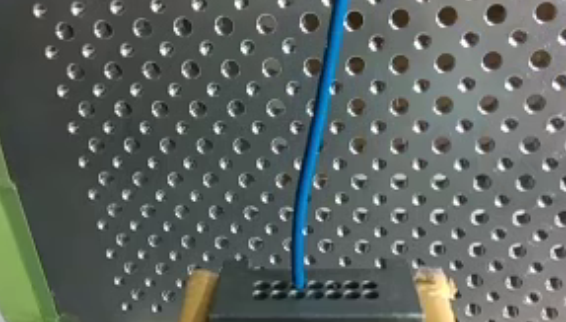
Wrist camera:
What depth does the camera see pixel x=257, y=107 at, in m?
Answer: 0.294 m
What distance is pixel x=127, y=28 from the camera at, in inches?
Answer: 11.4 in
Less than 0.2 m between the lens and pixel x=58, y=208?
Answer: no
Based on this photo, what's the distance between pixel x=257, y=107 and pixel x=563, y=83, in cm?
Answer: 14.0 cm
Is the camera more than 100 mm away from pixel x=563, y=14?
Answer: yes
